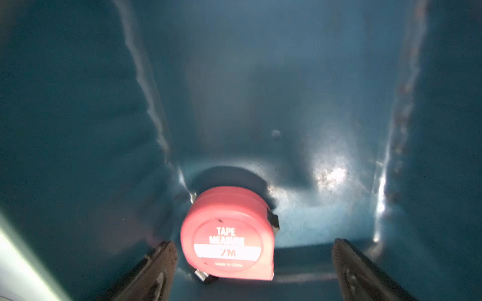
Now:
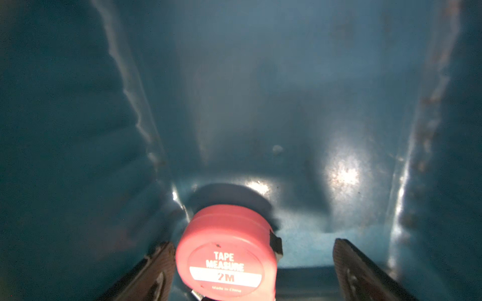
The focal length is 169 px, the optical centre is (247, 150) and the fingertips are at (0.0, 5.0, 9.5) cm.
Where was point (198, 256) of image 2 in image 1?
[202, 233]
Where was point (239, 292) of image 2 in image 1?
[240, 266]
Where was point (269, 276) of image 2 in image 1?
[267, 248]
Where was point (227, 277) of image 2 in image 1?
[229, 252]
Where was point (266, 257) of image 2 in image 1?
[264, 230]
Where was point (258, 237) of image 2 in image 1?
[257, 212]
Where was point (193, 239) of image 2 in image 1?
[197, 216]
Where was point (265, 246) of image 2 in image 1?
[263, 220]
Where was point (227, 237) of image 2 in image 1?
[228, 212]
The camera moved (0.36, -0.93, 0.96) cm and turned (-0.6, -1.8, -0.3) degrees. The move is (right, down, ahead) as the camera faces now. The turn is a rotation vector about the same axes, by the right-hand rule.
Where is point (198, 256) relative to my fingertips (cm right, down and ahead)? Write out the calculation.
Same point in image 1: (202, 233)
Lens distortion: small
Without the rotation = (202, 233) rotated by (0.6, 1.8, 0.3) degrees = (207, 230)
Parallax in y = 230 - 256 = -26 px
Pixels from centre = 230 - 150 = 80 px
Depth = (focal length * move down - pixels from centre * move ahead) / parallax = (169 * (-0.93) - 80 * 0.96) / (-26) = (-157.17 - 76.8) / (-26) = -233.97 / (-26) = 9.0 cm
Right of the camera ≈ -2.6 cm
Down from the camera ≈ 5.3 cm
Offset = (right, down, depth) - fingertips = (-2.6, 5.3, 9.0) - (0.0, 5.0, 9.5) = (-2.6, 0.3, -0.5) cm
Between the fingers? maybe
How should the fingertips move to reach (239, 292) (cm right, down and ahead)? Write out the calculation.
Same point in image 1: (240, 266)
Lens distortion: small
Without the rotation = (240, 266) rotated by (0.6, 1.8, 0.3) degrees = (245, 263)
Parallax in y = 263 - 292 = -29 px
Pixels from centre = 263 - 150 = 113 px
Depth = (focal length * move down - pixels from centre * move ahead) / parallax = (169 * (-0.93) - 113 * 0.96) / (-29) = (-157.17 - 108.48) / (-29) = -265.65 / (-29) = 9.2 cm
Right of the camera ≈ -0.4 cm
Down from the camera ≈ 7.2 cm
Offset = (right, down, depth) - fingertips = (-0.4, 7.2, 9.2) - (0.0, 5.0, 9.5) = (-0.4, 2.2, -0.3) cm
Between the fingers? maybe
